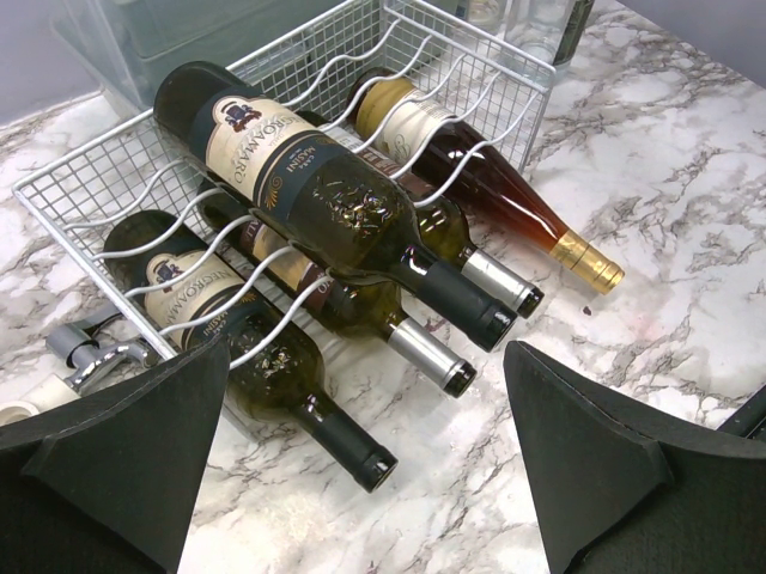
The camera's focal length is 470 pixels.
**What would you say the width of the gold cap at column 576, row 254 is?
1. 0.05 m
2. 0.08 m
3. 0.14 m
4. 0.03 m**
4.

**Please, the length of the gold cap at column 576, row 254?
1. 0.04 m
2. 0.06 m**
2.

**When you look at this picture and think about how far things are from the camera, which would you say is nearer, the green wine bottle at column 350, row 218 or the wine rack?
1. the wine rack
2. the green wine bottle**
2.

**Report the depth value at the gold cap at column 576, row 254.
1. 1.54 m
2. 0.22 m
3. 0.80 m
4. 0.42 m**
4.

